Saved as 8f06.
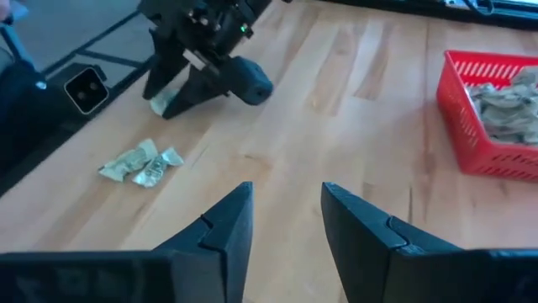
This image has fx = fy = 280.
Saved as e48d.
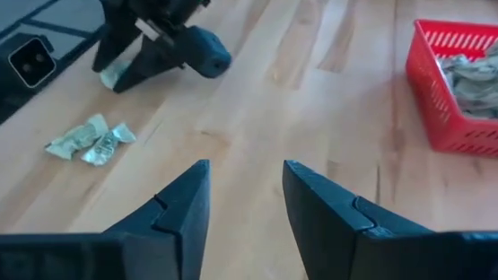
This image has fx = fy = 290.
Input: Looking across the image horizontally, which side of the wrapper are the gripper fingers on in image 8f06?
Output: right
